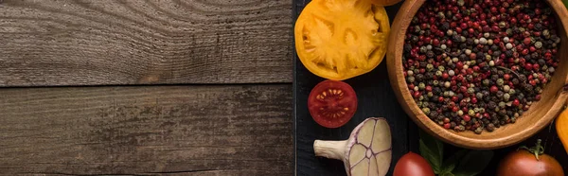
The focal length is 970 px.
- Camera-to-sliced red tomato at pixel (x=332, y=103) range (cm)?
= 74.2
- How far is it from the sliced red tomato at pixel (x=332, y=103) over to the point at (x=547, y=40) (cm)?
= 16.6
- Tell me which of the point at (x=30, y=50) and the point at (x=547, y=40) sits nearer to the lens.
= point at (x=547, y=40)
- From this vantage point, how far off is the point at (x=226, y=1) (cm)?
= 82.2
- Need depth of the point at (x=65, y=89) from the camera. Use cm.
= 83.5
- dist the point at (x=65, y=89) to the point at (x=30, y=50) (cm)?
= 4.4
